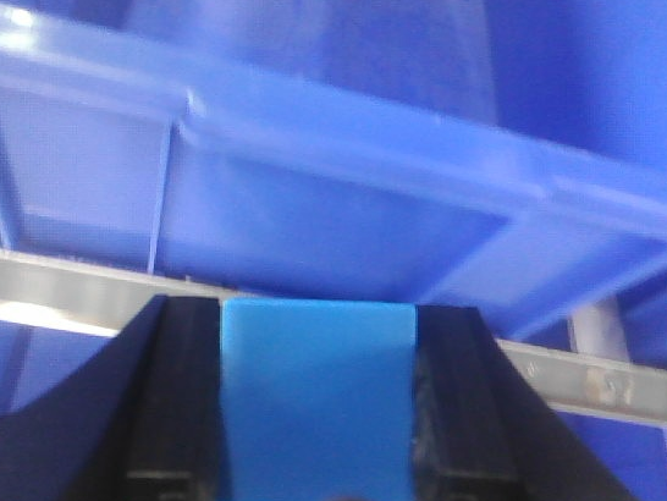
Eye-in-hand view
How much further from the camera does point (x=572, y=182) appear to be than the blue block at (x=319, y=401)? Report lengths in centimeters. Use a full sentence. Point (x=572, y=182) sits deeper in the scene than the blue block at (x=319, y=401), by 10.2 cm.
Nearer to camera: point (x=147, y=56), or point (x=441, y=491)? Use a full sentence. Between point (x=441, y=491) and point (x=147, y=56), the nearer to the camera turns out to be point (x=441, y=491).
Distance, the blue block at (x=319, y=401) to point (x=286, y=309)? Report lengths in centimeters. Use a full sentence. From the blue block at (x=319, y=401) to point (x=286, y=309) it is 1.8 cm.
